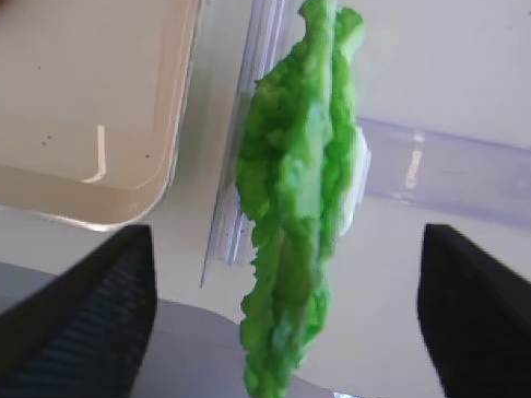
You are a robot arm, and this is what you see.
The approach-axis offset between the TCP and the tray at pixel (60,93) is 125 mm.
Lining the jaws up with the tray at pixel (60,93) requires a translation of 99 mm to the left and 5 mm up.
